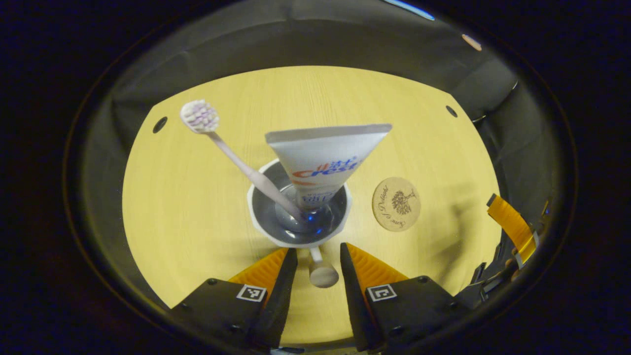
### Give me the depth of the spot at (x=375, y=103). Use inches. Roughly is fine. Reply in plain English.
Maybe 12 in.

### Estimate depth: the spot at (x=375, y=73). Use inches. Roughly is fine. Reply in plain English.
Around 14 in.

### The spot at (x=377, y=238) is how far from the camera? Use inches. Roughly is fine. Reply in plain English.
It's about 9 in away.

